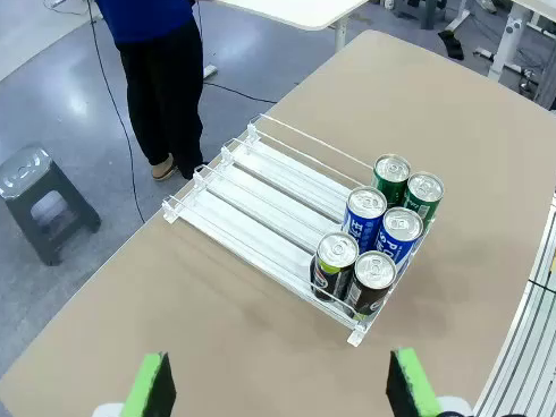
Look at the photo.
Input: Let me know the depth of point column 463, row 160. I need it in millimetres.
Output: 740
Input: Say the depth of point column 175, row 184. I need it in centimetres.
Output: 189.0
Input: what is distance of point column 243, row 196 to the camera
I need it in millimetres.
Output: 693
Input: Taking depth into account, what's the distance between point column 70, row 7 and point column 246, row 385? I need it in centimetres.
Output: 399.2
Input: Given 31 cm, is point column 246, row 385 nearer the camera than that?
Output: No.
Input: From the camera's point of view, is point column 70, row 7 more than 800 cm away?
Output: No.
